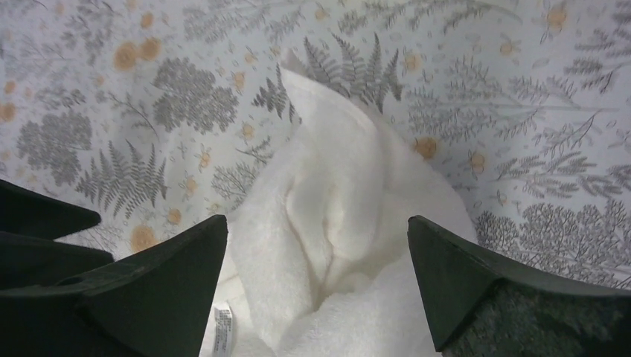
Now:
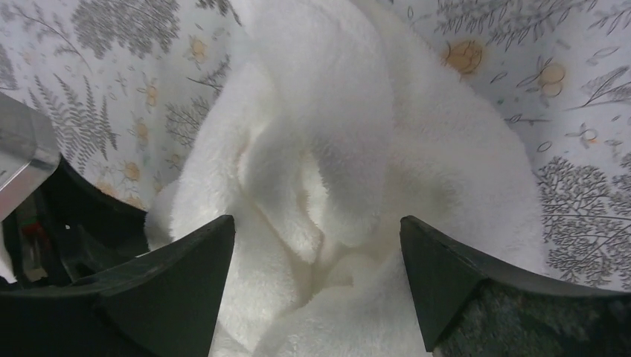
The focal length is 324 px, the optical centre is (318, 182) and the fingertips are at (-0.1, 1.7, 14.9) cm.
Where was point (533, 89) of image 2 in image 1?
[467, 168]
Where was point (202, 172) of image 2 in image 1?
[262, 201]
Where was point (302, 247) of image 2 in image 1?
[320, 259]
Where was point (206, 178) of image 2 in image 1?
[266, 204]
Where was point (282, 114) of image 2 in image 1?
[317, 170]
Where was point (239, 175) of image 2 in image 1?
[286, 203]
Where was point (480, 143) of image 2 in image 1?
[437, 199]
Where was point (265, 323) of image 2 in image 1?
[286, 323]
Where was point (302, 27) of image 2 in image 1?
[336, 121]
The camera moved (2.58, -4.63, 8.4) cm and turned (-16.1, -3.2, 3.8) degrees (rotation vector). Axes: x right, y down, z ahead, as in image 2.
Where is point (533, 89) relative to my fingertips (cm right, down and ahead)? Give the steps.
In image 1: (467, 168)
Lens distortion: small
Without the rotation = (467, 168) rotated by (16.1, 3.2, -3.8) degrees = (495, 60)
Disparity in x = 495 − 533 = -38 px
Pixels from centre = 495 − 318 = 177 px
Depth = (focal length × move right − pixels from centre × move ahead) / disparity = (324 × 2.58 − 177 × 8.4) / (-38) = (835.92 − 1486.8) / (-38) = -650.88 / (-38) = 17.1 cm
Right of the camera ≈ 11.5 cm
Down from the camera ≈ -5.0 cm
Offset = (right, down, depth) − fingertips = (11.5, -5.0, 17.1) − (-0.1, 1.7, 14.9) = (11.6, -6.7, 2.2) cm
Would closing now pinch that exact spot? no
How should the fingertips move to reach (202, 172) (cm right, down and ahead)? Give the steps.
In image 1: (262, 201)
Lens distortion: small
Without the rotation = (262, 201) rotated by (16.1, 3.2, -3.8) degrees = (278, 112)
Disparity in x = 278 − 202 = 76 px
Pixels from centre = 278 − 318 = -40 px
Depth = (focal length × move right − pixels from centre × move ahead) / disparity = (324 × 2.58 − (-40) × 8.4) / 76 = (835.92 − (-336)) / 76 = 1171.92 / 76 = 15.4 cm
Right of the camera = (x − centre x) × depth / focal length = (202 − 318) × 15.4 / 324 = -5.5 cm
Down from the camera = (y − centre y) × depth / focal length = (172 − 182) × 15.4 / 324 = -0.5 cm
Offset = (right, down, depth) − fingertips = (-5.5, -0.5, 15.4) − (-0.1, 1.7, 14.9) = (-5.4, -2.2, 0.5) cm
Would closing now pinch that exact spot? no
